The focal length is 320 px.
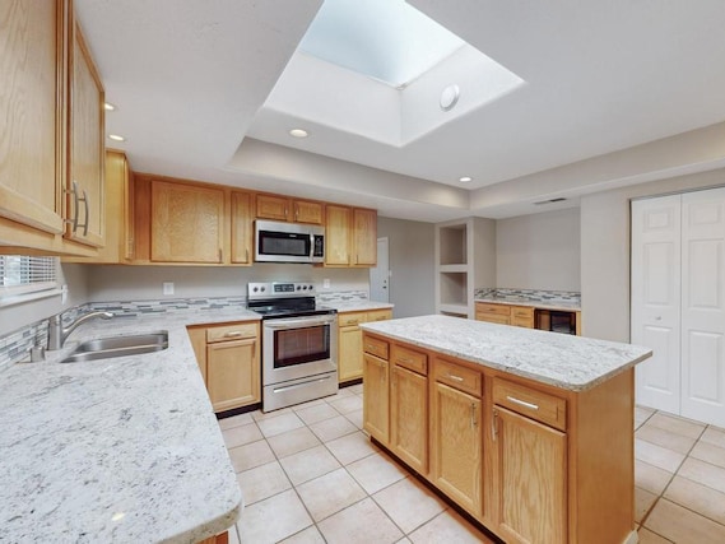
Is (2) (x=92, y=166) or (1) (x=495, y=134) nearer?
(2) (x=92, y=166)

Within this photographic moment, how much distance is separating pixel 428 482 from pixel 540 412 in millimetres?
1011

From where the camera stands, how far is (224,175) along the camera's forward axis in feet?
9.20

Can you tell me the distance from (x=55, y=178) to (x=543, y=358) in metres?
1.84

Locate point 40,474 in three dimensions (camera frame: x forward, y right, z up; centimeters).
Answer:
(71, -67, -43)

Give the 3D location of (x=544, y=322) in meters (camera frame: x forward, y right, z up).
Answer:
(3.92, 2.29, -0.64)

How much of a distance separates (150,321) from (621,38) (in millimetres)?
3541

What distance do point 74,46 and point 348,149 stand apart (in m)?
1.90

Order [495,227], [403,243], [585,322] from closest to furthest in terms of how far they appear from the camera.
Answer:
[585,322], [495,227], [403,243]

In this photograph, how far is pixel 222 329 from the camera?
285 cm

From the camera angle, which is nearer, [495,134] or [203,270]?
[495,134]

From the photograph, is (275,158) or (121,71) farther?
(275,158)

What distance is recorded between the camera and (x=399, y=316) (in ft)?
18.8

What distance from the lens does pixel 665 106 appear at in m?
2.00

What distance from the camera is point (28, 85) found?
0.76m

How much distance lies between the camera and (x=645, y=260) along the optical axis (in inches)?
115

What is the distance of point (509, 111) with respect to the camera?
2.07 metres

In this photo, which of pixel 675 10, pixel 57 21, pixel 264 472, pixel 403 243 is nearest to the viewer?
pixel 57 21

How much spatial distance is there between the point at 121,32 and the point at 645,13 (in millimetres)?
2059

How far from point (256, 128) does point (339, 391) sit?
8.58 feet

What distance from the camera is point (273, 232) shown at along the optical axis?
3.32 metres

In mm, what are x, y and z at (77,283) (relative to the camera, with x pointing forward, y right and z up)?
(2513, -2119, -86)

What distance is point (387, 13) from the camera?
203 cm
